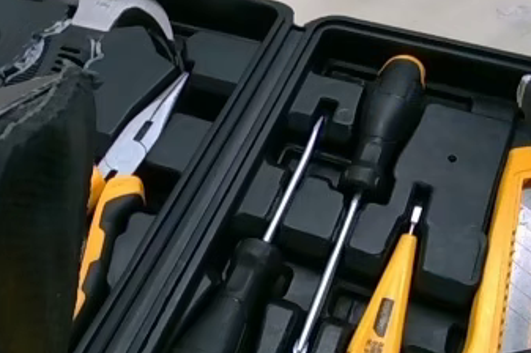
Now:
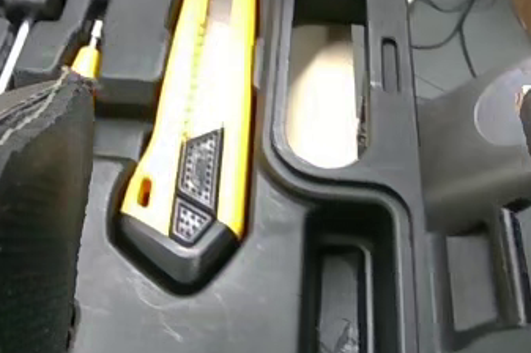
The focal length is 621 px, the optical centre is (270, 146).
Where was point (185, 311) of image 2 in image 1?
out of view
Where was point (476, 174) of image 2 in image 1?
out of view
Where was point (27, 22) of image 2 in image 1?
[357, 198]
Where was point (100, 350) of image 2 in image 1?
out of view
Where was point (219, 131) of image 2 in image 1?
out of view
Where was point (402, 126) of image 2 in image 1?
out of view
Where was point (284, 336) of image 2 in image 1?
out of view
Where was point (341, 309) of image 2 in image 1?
out of view
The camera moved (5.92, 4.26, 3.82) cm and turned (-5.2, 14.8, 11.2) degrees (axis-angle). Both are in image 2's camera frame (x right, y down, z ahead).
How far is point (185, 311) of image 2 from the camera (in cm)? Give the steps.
In image 1: out of view, so can't triangulate
Depth ~ 16.4 cm
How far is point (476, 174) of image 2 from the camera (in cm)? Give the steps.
In image 1: out of view, so can't triangulate
Depth ~ 41.1 cm
